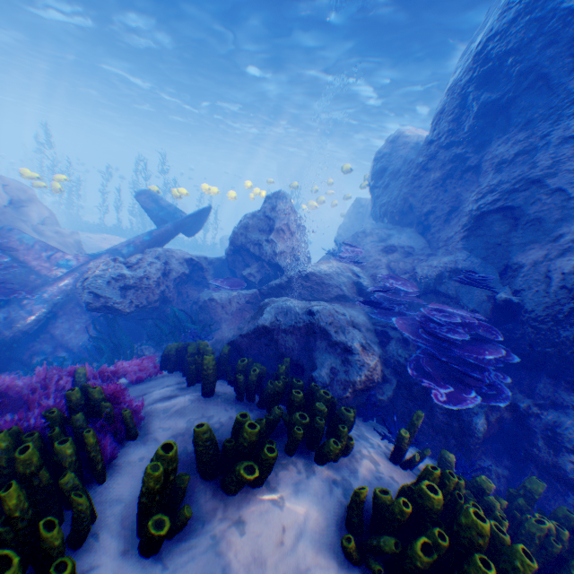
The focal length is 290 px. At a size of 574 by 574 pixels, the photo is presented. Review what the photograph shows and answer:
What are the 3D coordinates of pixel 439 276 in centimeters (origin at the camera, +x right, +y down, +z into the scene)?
(384, -26, 721)

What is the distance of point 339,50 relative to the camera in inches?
555

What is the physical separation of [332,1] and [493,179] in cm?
1013

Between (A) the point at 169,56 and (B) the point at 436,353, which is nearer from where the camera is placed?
(B) the point at 436,353

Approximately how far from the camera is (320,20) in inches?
483

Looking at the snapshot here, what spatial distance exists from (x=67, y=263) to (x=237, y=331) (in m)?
6.36

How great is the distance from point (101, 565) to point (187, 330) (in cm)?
588

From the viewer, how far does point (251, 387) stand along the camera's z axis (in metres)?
4.15

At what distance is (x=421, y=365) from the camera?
5016mm

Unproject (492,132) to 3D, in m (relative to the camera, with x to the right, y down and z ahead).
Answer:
(5.12, -3.85, 7.14)

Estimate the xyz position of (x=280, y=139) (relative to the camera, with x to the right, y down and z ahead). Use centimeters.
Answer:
(-74, -1622, 3155)

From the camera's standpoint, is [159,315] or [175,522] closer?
[175,522]

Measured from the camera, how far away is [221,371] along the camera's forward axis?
5.10 meters

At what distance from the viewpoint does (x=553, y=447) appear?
13.8 ft

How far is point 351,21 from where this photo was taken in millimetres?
12047

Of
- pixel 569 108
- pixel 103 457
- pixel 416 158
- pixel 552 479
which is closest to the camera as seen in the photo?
pixel 103 457

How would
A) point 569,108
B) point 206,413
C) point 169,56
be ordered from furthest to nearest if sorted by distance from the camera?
point 169,56
point 569,108
point 206,413

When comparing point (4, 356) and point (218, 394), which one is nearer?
point (218, 394)

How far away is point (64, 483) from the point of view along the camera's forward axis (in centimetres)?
212

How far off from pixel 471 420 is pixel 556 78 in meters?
6.82

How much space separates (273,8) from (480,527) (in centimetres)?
1693

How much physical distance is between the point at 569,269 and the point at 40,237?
46.6ft

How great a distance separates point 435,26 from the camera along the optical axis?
1144cm
